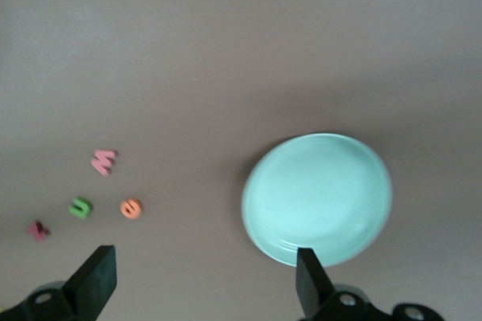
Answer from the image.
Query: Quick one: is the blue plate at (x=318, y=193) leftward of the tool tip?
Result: no
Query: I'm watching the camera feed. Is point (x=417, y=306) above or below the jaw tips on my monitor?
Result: Below.
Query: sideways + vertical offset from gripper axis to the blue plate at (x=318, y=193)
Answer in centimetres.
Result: Right 13.8cm, down 4.2cm.
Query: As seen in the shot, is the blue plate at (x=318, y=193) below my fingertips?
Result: No.
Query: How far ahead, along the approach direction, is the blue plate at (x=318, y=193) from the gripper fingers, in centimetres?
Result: About 26.2cm.
